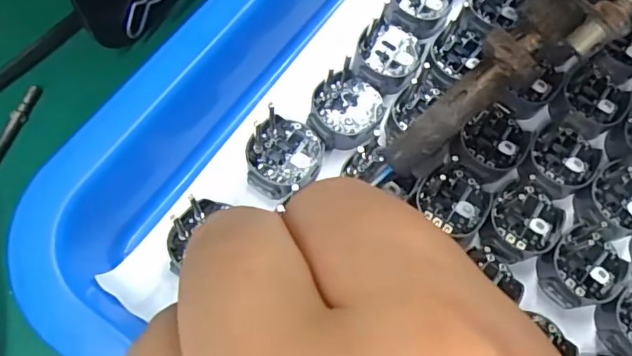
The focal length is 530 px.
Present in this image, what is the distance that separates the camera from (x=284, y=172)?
0.189m

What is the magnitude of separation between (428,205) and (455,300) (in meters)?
0.124

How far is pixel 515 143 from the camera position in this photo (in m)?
0.200

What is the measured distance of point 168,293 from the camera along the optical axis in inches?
7.04

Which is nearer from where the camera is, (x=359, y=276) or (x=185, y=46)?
(x=359, y=276)

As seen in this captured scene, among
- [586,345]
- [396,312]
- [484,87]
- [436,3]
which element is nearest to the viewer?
[396,312]

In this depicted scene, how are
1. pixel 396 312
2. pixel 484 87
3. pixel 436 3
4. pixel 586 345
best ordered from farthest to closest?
1. pixel 436 3
2. pixel 586 345
3. pixel 484 87
4. pixel 396 312

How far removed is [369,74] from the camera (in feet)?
0.667

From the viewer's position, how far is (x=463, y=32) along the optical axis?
0.705 ft

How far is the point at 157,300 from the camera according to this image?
0.175 m

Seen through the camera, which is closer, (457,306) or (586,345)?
(457,306)

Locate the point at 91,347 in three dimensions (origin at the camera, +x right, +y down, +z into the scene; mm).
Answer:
(-63, 48, 150)

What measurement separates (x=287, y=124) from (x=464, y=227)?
7.4 centimetres

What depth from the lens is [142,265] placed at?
181 millimetres

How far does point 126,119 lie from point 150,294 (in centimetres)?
5.8

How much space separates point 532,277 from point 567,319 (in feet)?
0.059

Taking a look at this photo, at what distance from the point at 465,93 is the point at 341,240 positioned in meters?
0.100

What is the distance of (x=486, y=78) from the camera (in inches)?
6.40

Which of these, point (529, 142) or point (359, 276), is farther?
point (529, 142)

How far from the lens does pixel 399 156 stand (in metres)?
0.174

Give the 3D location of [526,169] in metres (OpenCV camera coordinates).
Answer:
(0.078, -0.003, 0.197)

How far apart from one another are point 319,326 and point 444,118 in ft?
0.376

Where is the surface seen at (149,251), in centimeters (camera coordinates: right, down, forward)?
(-5.7, 2.5, 18.4)
